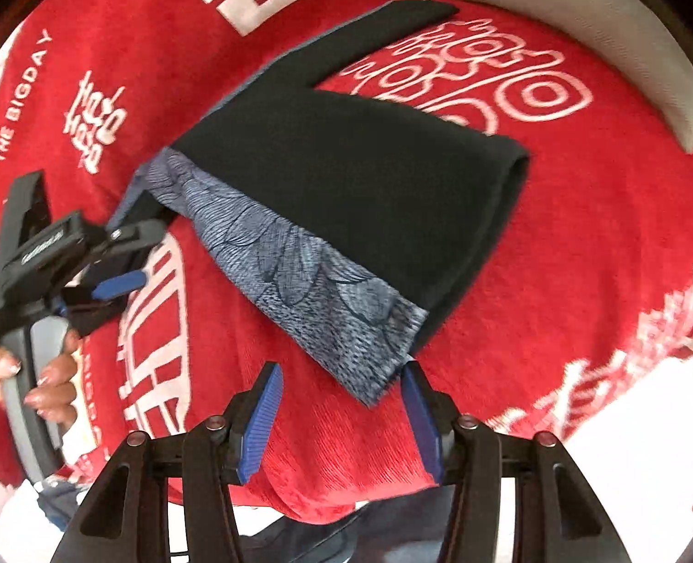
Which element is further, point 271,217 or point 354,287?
point 271,217

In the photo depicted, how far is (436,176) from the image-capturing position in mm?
121

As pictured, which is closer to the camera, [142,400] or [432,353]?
[432,353]

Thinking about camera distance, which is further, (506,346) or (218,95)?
(218,95)

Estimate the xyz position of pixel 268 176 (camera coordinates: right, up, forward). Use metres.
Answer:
(-0.048, 0.066, 0.163)

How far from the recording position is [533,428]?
0.117m

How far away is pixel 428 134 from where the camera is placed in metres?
0.126

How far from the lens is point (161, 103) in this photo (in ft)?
0.973

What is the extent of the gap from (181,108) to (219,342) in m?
0.380

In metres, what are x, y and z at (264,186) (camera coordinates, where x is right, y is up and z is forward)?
(-0.050, 0.059, 0.163)

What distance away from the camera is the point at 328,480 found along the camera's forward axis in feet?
0.472

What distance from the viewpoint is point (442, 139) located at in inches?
4.81

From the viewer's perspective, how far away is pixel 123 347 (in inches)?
11.11

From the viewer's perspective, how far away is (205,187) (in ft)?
0.608

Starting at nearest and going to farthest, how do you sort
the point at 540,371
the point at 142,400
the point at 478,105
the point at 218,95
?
1. the point at 540,371
2. the point at 478,105
3. the point at 142,400
4. the point at 218,95

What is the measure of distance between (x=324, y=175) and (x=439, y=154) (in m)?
0.062

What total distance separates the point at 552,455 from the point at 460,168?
11.9 cm

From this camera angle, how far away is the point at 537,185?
0.393 ft

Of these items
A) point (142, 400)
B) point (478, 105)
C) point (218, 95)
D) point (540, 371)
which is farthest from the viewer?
point (218, 95)

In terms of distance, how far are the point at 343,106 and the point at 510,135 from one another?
104 mm

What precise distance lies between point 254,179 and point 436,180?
112 millimetres

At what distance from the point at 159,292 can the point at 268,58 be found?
0.351m

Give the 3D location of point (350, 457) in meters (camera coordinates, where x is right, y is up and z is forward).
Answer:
(0.003, -0.102, 0.142)
